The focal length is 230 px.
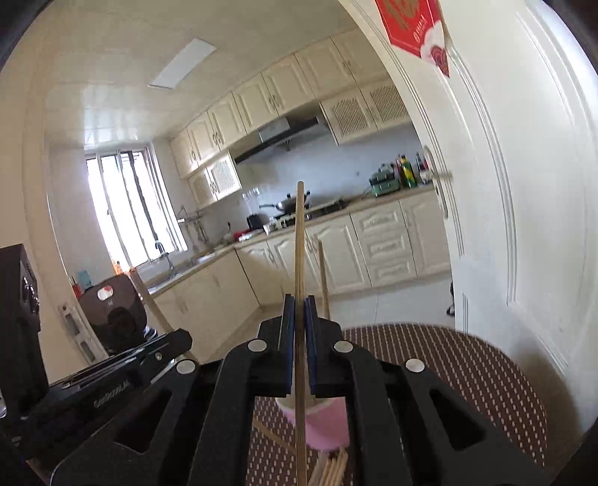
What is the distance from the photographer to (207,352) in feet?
4.71

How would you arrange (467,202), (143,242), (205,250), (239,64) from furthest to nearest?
(205,250)
(143,242)
(239,64)
(467,202)

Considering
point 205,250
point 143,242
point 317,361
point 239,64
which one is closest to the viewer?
point 317,361

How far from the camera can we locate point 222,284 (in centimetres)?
176.9

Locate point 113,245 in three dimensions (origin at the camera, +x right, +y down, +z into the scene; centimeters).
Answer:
(-151.0, 1.3, 144.6)

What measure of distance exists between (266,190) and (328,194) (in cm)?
60.8

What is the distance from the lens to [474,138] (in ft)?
0.94

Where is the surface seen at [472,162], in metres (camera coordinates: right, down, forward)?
(0.332, -0.154, 0.330)

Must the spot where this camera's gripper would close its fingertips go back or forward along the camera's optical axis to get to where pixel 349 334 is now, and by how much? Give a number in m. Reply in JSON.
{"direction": "forward", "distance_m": 0.271}

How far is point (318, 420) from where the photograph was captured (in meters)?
0.17

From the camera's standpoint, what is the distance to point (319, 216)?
1.78m

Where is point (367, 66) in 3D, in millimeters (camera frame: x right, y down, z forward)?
(499, -1281, 1260)

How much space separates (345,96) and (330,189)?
814 millimetres

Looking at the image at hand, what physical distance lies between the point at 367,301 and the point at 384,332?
4.366 ft

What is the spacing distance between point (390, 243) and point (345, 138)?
0.85 metres

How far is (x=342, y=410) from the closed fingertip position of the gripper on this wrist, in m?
0.15

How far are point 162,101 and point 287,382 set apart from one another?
2.10 metres

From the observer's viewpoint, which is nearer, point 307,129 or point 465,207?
point 465,207

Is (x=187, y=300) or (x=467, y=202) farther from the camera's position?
(x=187, y=300)

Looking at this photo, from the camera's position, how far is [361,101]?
1442mm

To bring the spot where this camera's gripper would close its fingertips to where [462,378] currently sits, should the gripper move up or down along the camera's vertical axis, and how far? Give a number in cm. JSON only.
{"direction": "down", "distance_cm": 13.4}

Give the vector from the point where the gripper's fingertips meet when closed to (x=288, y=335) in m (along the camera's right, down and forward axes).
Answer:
(-0.006, 0.003, -0.034)

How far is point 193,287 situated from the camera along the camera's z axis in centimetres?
149.9

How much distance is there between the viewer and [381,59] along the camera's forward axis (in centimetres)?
53.8

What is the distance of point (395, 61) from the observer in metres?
0.45

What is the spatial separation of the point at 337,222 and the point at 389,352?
4.370 ft

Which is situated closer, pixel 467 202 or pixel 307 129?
pixel 467 202
